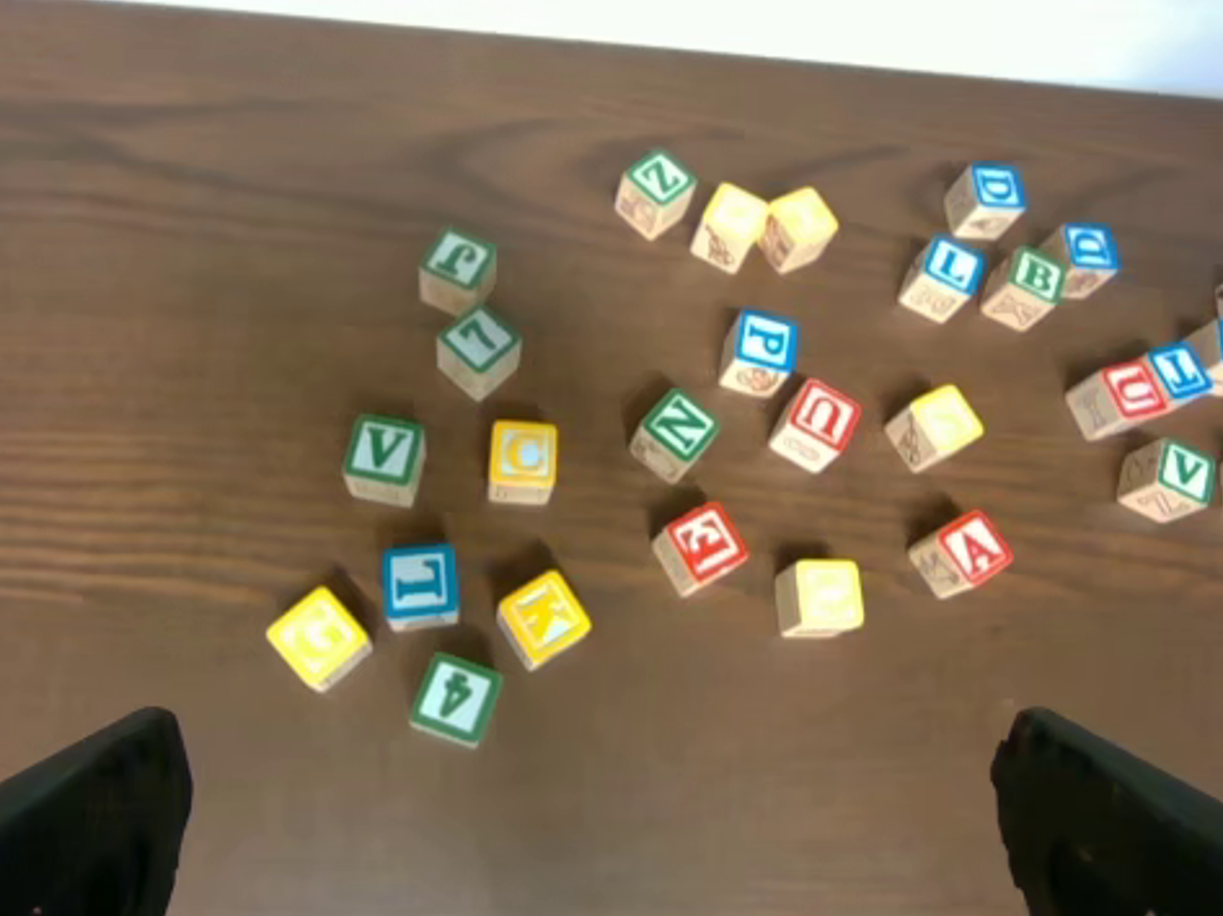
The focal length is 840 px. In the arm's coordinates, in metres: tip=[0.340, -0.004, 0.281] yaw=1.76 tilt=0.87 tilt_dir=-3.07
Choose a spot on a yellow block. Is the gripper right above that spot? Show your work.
Yellow block: pixel (316, 637)
Spot straight below the gripper: (479, 805)
Gap right in the image ≈ -0.072 m
Gap up in the image ≈ 0.062 m
Image right, in the arm's axes = (cos(yaw), sin(yaw)) = (cos(1.76), sin(1.76)) = (-0.188, 0.982)
Image up, in the arm's axes = (-sin(yaw), cos(yaw)) = (-0.982, -0.188)
Move = gap right · image right + gap up · image up = -0.072 · (-0.188, 0.982) + 0.062 · (-0.982, -0.188) = (-0.047, -0.082) m
Goal = tip + move = (0.340, -0.004) + (-0.047, -0.082) = (0.293, -0.086) m
Length of the move = √((-0.047)² + (-0.082)²) = 0.095 m
Lined up (within 0.02 m)? 0.095 ≥ 0.02, so no
